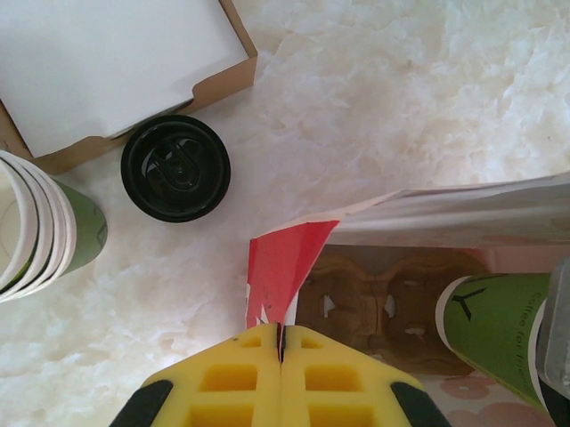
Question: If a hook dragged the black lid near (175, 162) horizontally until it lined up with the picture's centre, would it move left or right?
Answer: right

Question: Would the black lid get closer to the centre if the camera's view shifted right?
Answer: no

